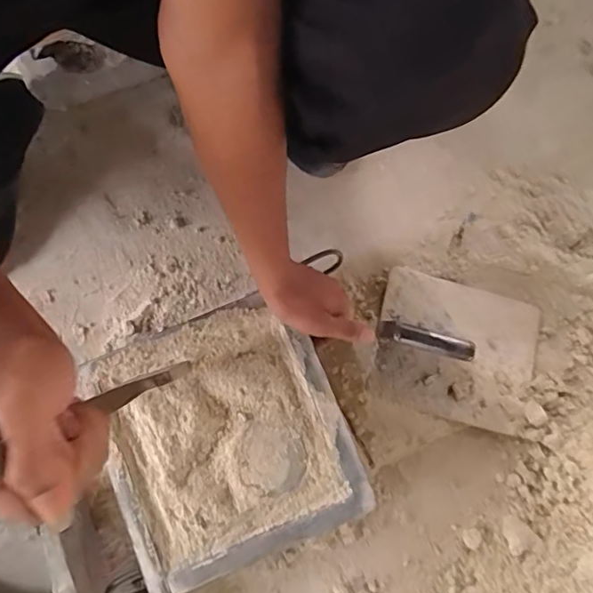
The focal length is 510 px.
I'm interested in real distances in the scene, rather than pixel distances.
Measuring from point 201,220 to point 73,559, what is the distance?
400 millimetres

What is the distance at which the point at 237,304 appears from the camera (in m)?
0.542

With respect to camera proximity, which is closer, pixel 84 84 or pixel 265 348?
pixel 265 348

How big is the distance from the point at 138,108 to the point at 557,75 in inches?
22.87

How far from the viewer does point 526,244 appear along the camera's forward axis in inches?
26.14

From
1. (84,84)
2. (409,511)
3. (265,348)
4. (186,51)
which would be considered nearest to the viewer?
(186,51)

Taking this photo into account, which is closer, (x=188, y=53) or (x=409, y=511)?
(x=188, y=53)

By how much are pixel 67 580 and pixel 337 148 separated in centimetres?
51.6

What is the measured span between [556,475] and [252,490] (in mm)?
383

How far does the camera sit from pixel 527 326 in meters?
0.690

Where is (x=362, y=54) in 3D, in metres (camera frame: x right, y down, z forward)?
(0.037, -0.140, 0.279)

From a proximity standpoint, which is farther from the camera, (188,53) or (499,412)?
(499,412)

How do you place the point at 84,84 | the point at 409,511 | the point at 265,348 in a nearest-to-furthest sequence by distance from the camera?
the point at 265,348
the point at 84,84
the point at 409,511

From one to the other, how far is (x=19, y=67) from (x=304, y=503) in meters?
0.572

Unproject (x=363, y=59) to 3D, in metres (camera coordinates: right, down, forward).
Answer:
(0.037, -0.137, 0.280)

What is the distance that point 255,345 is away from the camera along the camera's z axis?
0.546 metres

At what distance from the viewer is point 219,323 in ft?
1.769

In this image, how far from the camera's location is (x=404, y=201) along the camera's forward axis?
675 mm

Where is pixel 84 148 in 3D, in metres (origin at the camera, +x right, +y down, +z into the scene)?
(-0.290, -0.204, 0.660)

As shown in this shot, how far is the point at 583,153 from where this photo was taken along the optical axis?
699mm

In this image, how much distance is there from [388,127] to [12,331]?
0.242m

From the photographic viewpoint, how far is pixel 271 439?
0.542m

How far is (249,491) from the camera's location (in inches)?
21.07
